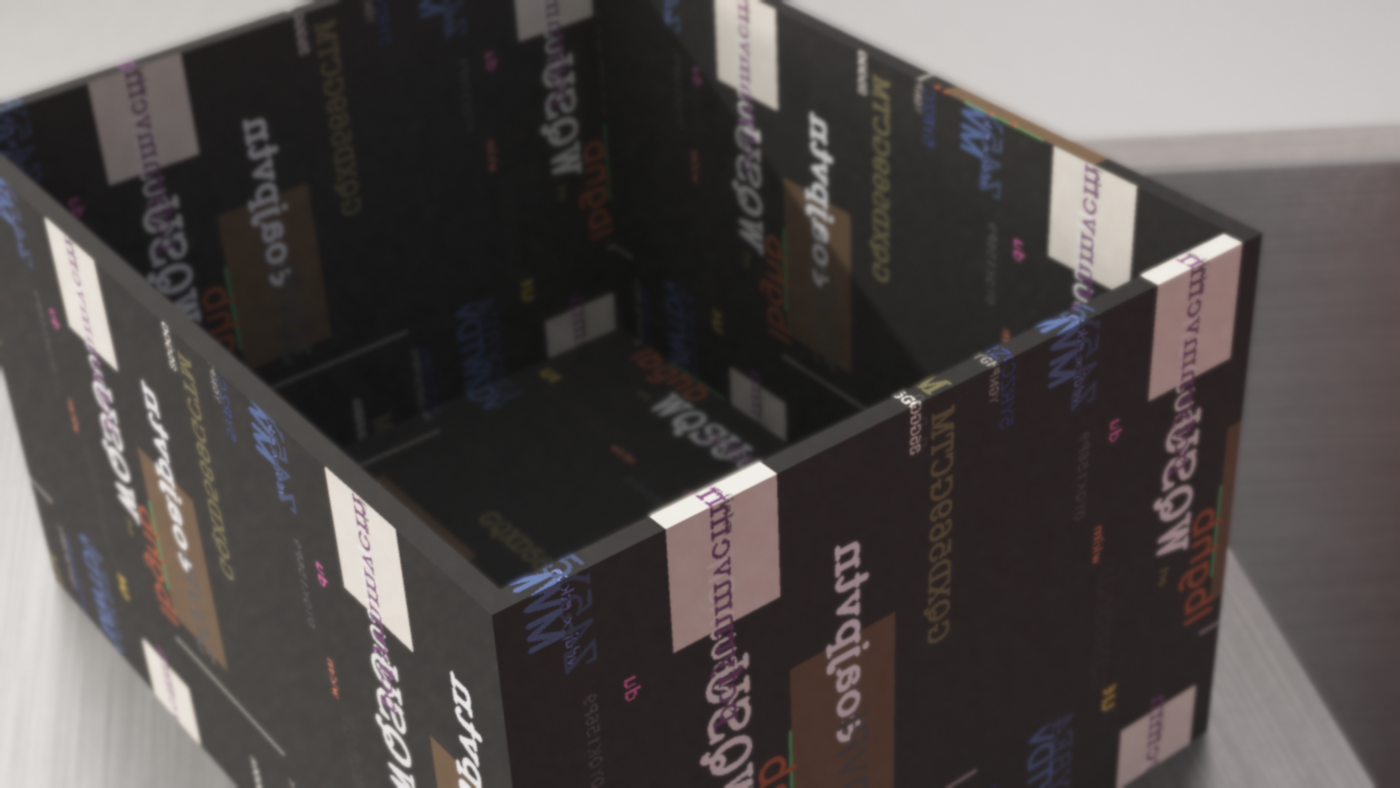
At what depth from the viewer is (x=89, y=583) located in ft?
1.038

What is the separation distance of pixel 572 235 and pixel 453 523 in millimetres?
55

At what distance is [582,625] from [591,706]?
0.033 feet

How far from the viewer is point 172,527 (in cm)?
27.4

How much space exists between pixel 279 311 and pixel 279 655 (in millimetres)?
86

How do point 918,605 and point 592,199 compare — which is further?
point 592,199

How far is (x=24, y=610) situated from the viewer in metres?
0.326

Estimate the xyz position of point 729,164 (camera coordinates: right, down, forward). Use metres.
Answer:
(0.004, -0.033, 0.332)

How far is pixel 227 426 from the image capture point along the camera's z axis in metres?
0.243

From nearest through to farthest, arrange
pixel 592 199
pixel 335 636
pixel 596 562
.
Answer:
pixel 596 562 → pixel 335 636 → pixel 592 199

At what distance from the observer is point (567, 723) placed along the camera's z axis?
0.709 ft

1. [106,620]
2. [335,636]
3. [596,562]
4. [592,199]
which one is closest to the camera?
[596,562]

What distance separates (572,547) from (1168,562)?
0.307 ft

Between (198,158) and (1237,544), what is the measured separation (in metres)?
0.247

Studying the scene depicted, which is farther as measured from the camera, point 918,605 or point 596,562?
point 918,605

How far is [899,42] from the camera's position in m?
3.341

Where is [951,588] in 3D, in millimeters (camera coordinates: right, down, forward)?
(27, 21, 246)

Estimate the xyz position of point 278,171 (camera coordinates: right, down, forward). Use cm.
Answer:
(-6.0, -3.2, 32.2)

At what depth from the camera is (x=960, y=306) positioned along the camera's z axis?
11.79 inches

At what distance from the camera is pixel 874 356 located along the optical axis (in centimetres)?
32.0

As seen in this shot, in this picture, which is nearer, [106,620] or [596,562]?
[596,562]

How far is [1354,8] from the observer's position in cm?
337.2

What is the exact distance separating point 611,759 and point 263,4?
11.334 feet
